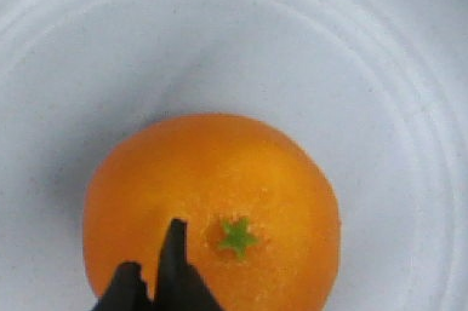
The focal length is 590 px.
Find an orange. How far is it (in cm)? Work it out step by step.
Pixel: (256, 203)
Endpoints: (94, 175), (338, 267)
Apparent span = √((338 - 94)² + (267 - 175)²) = 261 px
Actual span ≈ 7.2 cm
Distance = focal length × actual span / apparent span = 590 × 7.2 / 261 = 16.3 cm
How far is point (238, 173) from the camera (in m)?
0.152
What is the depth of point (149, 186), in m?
0.152
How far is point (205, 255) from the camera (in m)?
0.147
